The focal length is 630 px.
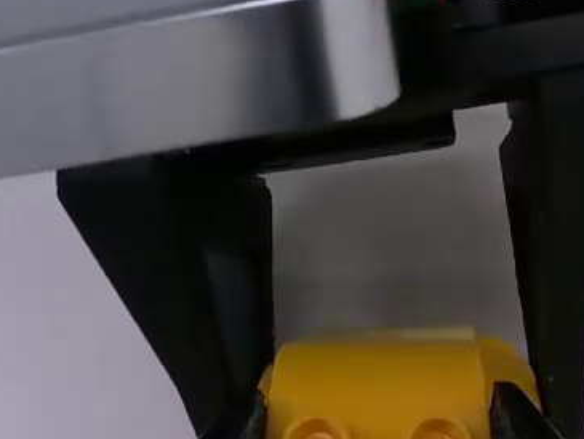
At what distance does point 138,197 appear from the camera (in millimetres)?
106

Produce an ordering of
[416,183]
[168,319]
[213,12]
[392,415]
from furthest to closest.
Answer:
[416,183]
[168,319]
[392,415]
[213,12]

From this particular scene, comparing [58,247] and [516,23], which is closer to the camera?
[516,23]

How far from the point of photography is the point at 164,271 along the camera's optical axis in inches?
4.40

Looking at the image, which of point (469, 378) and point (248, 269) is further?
point (248, 269)

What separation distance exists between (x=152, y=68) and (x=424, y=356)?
0.06 meters

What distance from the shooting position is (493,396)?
0.09 metres

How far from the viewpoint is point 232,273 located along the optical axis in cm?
11.8

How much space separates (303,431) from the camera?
0.09m

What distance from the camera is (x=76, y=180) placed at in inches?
4.11

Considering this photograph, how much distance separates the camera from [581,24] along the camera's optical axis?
0.09m

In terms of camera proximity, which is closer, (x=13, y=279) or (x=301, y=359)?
(x=301, y=359)

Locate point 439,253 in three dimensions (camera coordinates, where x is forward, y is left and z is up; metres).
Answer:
(0.164, -0.039, -0.009)

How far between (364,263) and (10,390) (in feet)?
0.31

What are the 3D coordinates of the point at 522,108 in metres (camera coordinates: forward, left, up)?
(0.101, -0.039, 0.019)

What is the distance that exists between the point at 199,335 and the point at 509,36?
0.244ft

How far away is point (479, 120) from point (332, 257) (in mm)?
62

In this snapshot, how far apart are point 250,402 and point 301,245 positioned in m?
0.09

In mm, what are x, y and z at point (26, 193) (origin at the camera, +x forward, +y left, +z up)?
(208, 82, 9)

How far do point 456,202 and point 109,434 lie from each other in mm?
106

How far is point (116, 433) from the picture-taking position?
0.16 meters

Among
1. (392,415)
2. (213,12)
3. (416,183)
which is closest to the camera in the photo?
(213,12)

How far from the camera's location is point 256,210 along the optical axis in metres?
0.13
